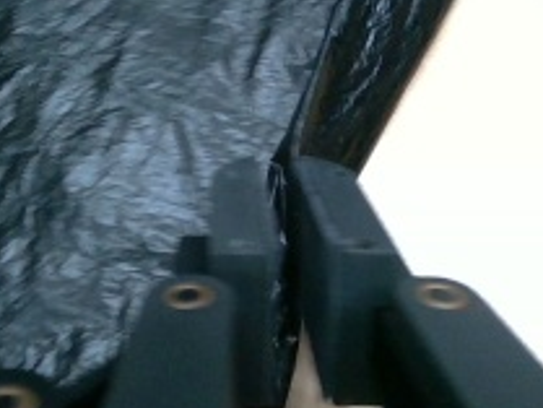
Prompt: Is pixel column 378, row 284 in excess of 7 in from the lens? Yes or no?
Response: No

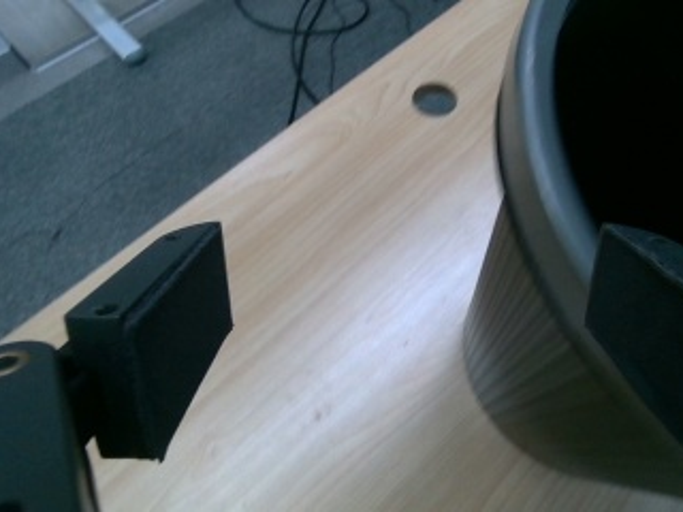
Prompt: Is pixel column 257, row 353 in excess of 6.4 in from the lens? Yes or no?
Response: Yes

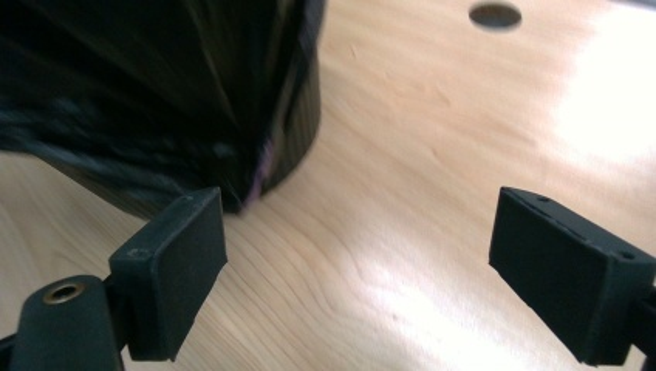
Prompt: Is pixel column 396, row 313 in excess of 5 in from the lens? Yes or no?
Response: Yes

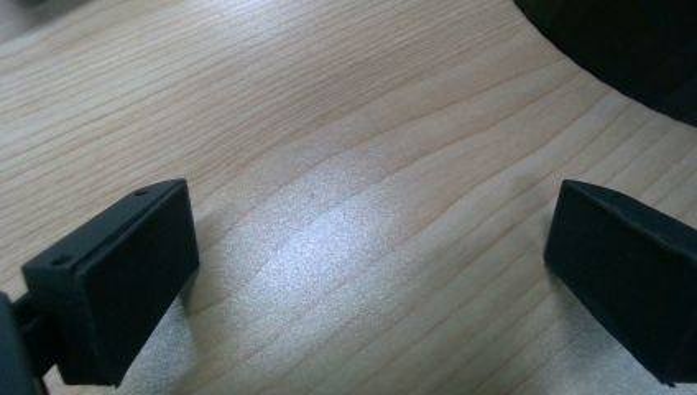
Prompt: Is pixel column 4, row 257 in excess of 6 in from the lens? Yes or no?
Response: No

